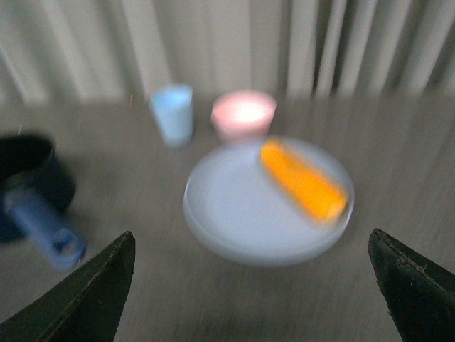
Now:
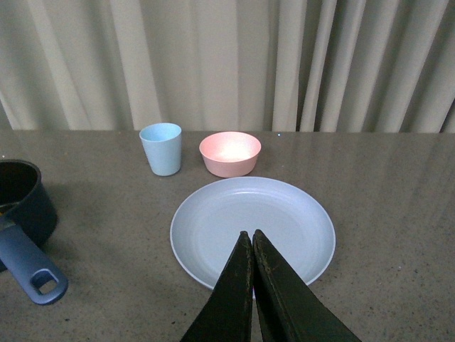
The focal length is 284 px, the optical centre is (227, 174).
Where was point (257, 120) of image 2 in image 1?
[272, 79]
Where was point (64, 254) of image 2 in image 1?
[84, 220]
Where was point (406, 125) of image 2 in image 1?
[435, 76]
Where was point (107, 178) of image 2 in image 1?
[121, 145]
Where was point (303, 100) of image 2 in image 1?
[320, 54]
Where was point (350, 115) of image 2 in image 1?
[372, 68]
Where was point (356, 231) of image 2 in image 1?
[376, 191]
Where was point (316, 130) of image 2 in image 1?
[334, 87]
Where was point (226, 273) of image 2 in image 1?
on the gripper
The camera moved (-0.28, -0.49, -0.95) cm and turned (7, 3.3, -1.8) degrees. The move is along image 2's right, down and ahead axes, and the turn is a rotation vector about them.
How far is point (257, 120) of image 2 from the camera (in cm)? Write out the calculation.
Match in image 1: (272, 79)
Lens distortion: small
With the camera's turn undone = (272, 79) rotated by (-7, -3.3, 1.8) degrees = (256, 118)
Disparity in y = 118 - 120 = -2 px, too small to triangulate
Depth by eye ≈ 72.0 cm
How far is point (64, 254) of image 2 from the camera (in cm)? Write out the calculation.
Match in image 1: (84, 220)
Lens distortion: small
With the camera's turn undone = (84, 220) rotated by (-7, -3.3, 1.8) degrees = (56, 254)
Disparity in x = 56 - 64 = -8 px, too small to triangulate
Depth by eye ≈ 39.3 cm
